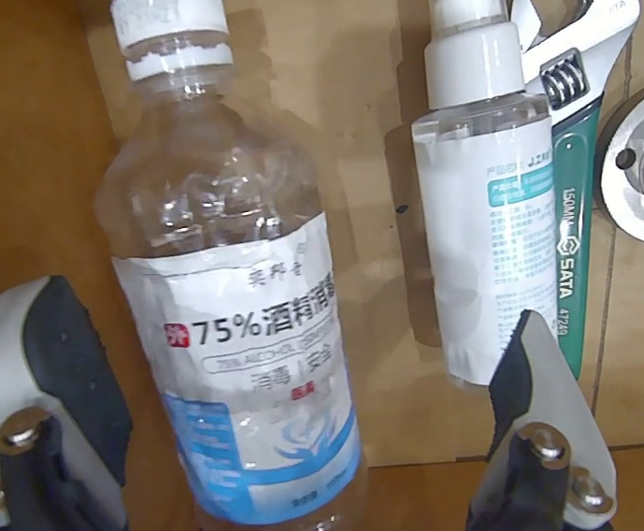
[request] Point 405,45 — depth? Roughly is fine.
[reply] About 165 mm from the camera.
[request] camera to the green-handled adjustable wrench at 576,167 distance pls
Roughly is fine.
[reply] That's 169 mm.
[request] Give the depth of point 87,527 relative to the camera. Roughly is fine.
[reply] Roughly 64 mm.
[request] What's the range from the camera to point 335,229? Roughly is fine.
[reply] Roughly 186 mm.
[request] Measure point 405,45 to the green-handled adjustable wrench at 576,167, straight line. Roughly is fine.
[reply] approx 76 mm
[request] Are the camera and point 596,142 separated by more than 92 mm?
[reply] Yes.
